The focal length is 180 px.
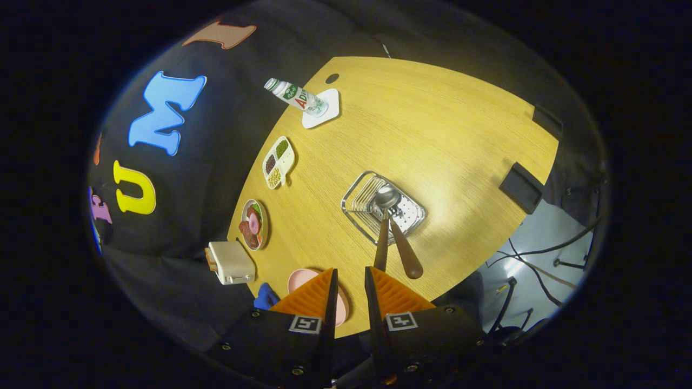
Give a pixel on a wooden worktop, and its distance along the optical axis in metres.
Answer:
[443, 124], 0.270 metres

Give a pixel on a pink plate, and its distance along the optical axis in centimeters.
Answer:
[298, 278], 42.1 centimeters

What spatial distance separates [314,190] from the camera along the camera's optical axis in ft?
1.46

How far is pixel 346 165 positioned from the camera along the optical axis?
0.39 metres

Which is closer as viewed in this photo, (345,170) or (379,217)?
(379,217)

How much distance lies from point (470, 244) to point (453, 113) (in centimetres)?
27.3

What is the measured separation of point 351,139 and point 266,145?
18.47 inches

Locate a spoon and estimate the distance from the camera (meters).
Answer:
(387, 196), 0.301 meters

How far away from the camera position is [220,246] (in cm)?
58.7

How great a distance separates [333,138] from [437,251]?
0.39 meters

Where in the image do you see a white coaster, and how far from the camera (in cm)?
(329, 111), 45.7 cm

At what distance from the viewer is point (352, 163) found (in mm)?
384

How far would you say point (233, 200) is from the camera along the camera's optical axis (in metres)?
0.77

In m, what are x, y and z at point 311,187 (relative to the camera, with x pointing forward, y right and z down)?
(0.456, -0.104, -0.042)

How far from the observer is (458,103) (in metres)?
0.25

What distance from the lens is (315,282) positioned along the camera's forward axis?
11.6 centimetres

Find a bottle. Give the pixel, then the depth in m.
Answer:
(296, 97), 0.385 m

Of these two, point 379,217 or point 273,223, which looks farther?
point 273,223

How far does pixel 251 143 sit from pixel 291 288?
66.3 centimetres

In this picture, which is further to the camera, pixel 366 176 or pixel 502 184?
pixel 366 176

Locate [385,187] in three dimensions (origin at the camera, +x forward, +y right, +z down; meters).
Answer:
(0.299, 0.059, -0.027)

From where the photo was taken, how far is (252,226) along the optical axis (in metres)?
0.58

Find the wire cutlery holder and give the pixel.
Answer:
[359, 197]
